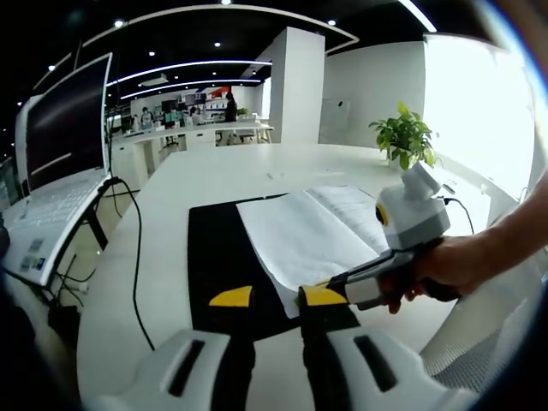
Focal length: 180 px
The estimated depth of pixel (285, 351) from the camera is 14.8cm.
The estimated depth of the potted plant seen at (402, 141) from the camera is 69.4cm.
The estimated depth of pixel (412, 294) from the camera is 15.5cm.
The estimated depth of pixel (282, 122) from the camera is 272.1cm.
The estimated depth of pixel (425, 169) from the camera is 12.3cm.
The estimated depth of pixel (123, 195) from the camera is 202.9cm.
